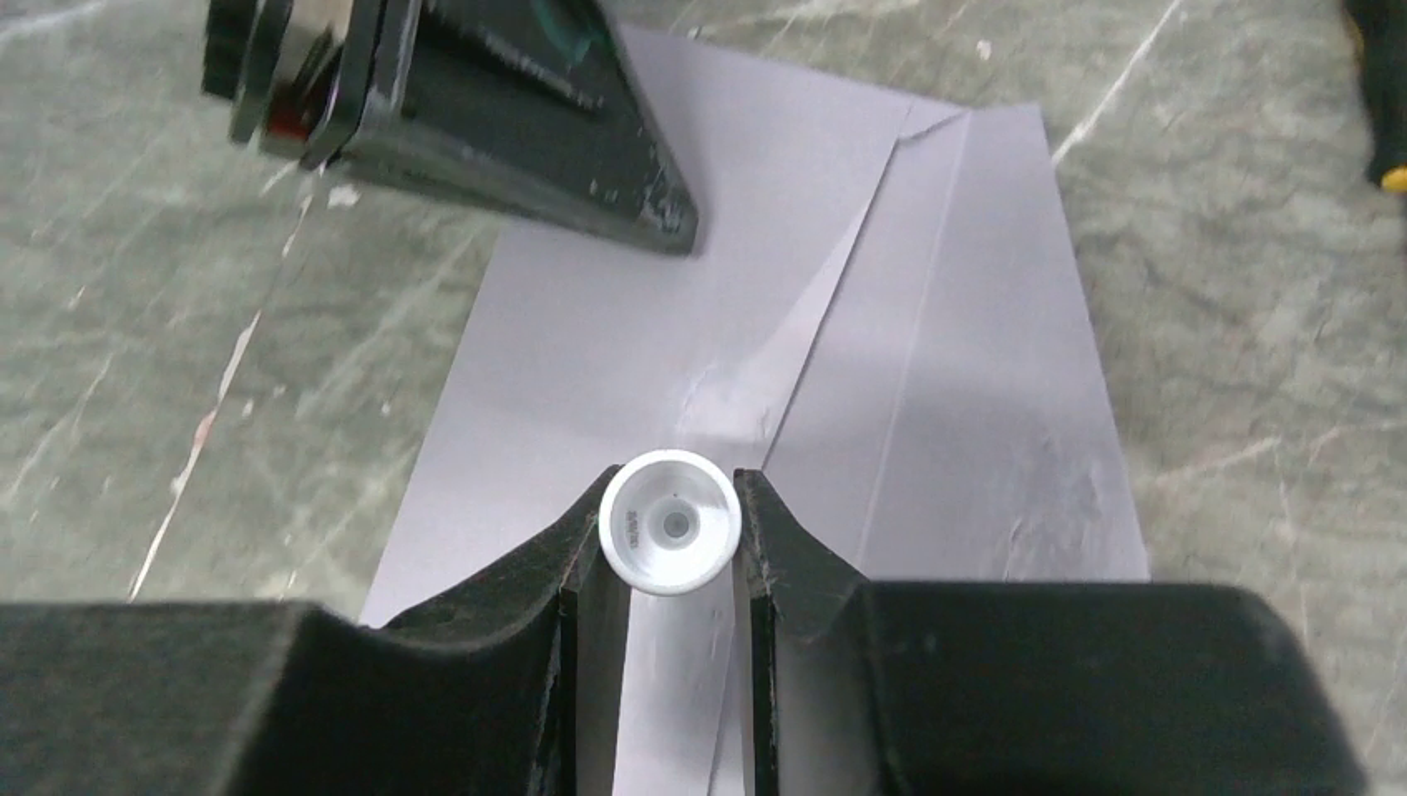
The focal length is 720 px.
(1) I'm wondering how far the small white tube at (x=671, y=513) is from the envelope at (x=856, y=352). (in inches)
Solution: 3.1 inches.
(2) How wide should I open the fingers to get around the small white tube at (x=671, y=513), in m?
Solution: 0.022 meters.
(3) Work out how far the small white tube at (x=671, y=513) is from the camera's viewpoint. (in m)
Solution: 0.120 meters.
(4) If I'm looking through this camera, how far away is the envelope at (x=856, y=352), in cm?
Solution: 17.9 centimeters.
